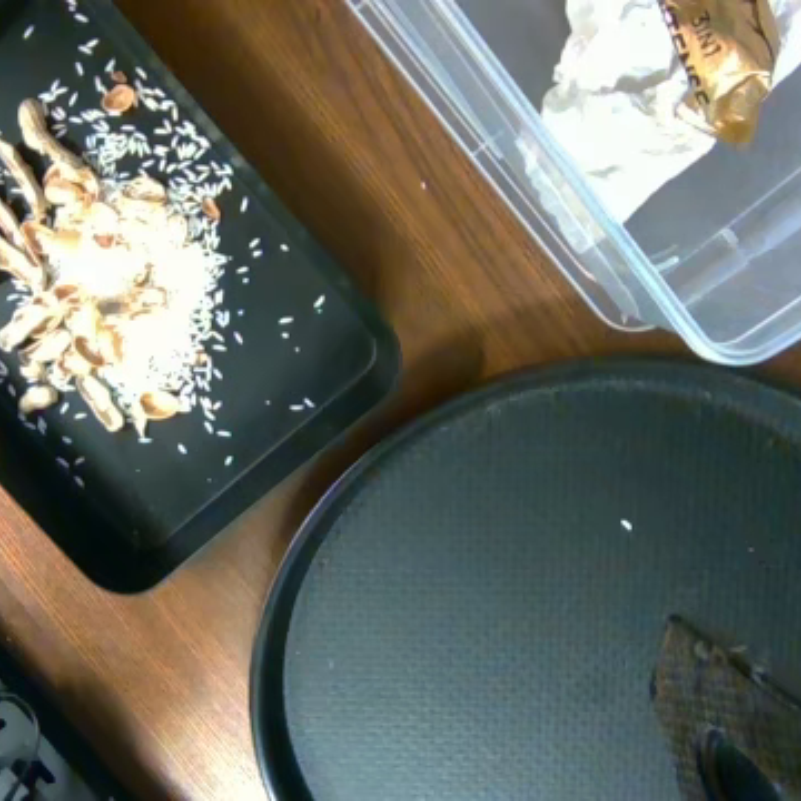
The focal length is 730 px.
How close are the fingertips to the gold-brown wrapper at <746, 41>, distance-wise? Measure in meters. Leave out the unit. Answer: 0.312
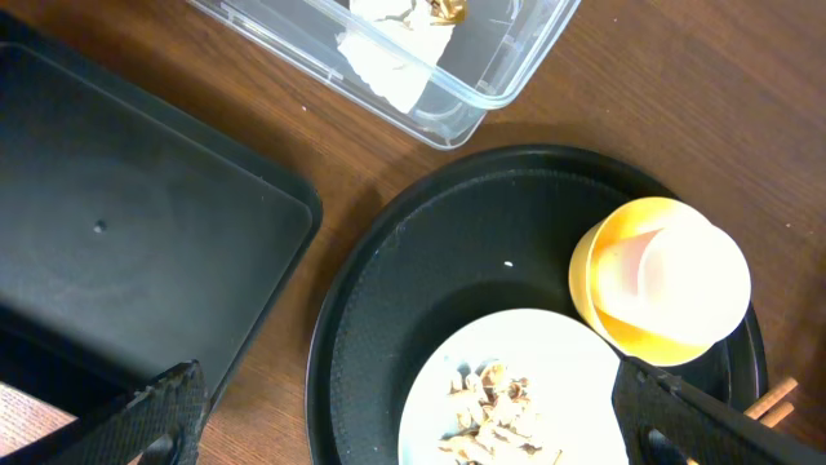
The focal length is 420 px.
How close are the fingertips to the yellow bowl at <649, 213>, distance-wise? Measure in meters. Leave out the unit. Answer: 0.273
